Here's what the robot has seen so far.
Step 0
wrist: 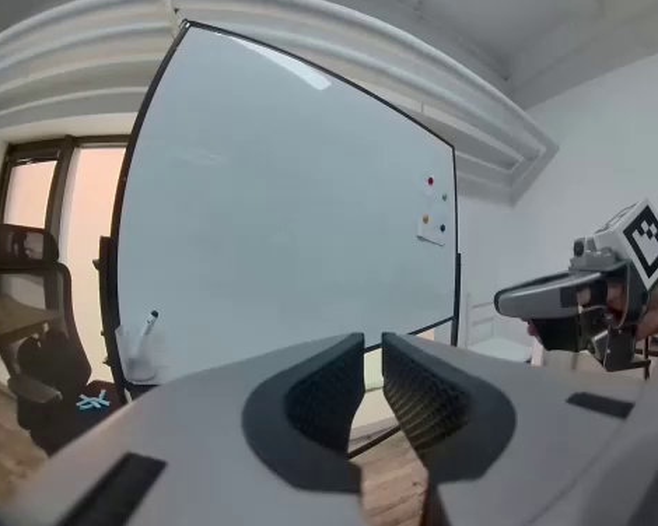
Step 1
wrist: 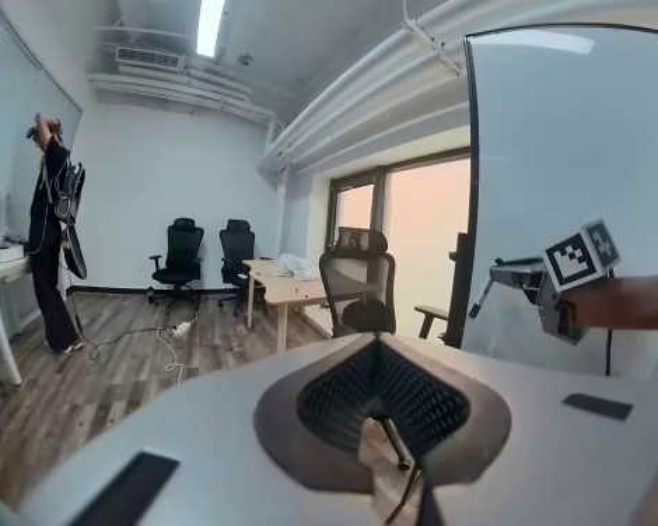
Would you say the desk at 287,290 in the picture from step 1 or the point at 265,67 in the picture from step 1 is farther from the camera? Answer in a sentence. That's the point at 265,67 in the picture from step 1.
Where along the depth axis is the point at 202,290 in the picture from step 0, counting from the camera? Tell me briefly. Roughly 443 mm.
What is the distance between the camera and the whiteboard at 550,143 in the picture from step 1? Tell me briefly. Close to 239 mm.
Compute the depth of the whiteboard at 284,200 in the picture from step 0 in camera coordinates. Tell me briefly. Somewhere near 516 mm.
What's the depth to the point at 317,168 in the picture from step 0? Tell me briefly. Looks like 550 mm.
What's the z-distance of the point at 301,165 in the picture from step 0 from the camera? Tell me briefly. Maybe 527 mm.
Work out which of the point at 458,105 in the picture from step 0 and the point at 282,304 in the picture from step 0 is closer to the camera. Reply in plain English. Looks like the point at 282,304 in the picture from step 0.
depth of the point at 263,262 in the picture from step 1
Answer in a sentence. I'd estimate 2230 mm.
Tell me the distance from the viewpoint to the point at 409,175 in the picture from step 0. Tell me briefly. Roughly 733 mm from the viewpoint.
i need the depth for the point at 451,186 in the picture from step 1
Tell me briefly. Somewhere near 1317 mm.
